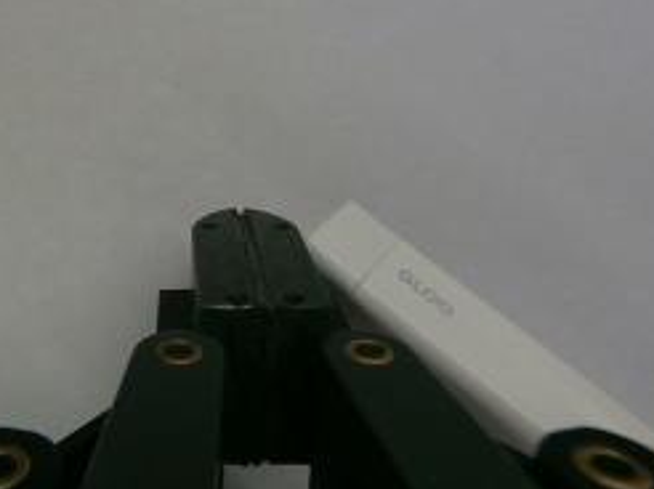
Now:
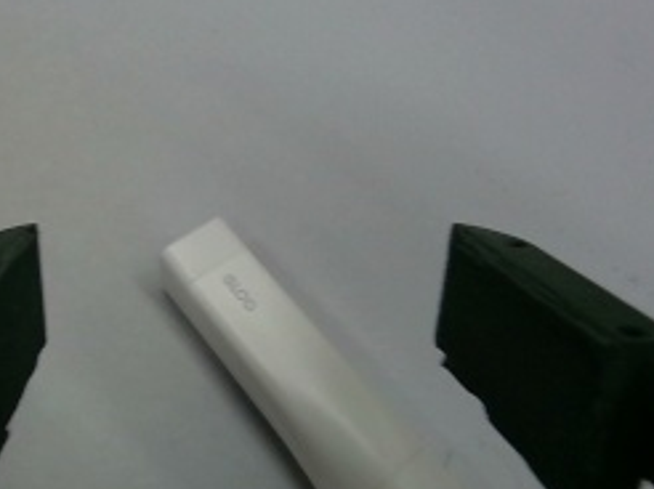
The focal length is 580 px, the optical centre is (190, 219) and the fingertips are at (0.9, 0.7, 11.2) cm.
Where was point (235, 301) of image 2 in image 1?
[426, 303]
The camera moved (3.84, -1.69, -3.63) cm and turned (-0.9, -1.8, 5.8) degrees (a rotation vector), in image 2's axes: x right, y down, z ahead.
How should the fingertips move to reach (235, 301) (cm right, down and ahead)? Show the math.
Match in image 1: (426, 303)
Lens distortion: small
With the camera's turn undone = (426, 303) rotated by (0.9, 1.8, -5.8) degrees = (454, 269)
Parallax in x = 454 - 235 = 219 px
Pixels from centre = 454 - 190 = 264 px
Depth = (focal length * move right - pixels from centre * move ahead) / parallax = (580 * 3.84 - 264 * (-3.63)) / 219 = (2227.2 - (-958.32)) / 219 = 3185.52 / 219 = 14.5 cm
Right of the camera = (x - centre x) * depth / focal length = (235 - 190) * 14.5 / 580 = 1.1 cm
Down from the camera = (y - centre y) * depth / focal length = (301 - 219) * 14.5 / 580 = 2.0 cm
Offset = (right, down, depth) - fingertips = (1.1, 2.0, 14.5) - (0.9, 0.7, 11.2) = (0.2, 1.3, 3.3) cm
Between the fingers? no
